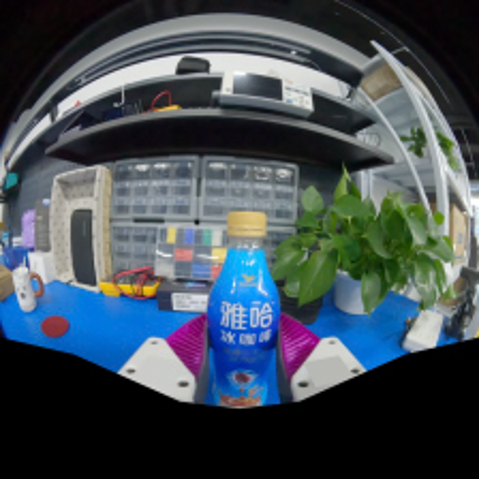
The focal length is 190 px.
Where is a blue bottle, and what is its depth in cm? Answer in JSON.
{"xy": [246, 321], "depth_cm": 10.5}
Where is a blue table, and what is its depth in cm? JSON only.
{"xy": [97, 338], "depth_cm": 21.7}
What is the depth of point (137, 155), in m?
0.587
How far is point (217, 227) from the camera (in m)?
0.470
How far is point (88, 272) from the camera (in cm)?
38.9
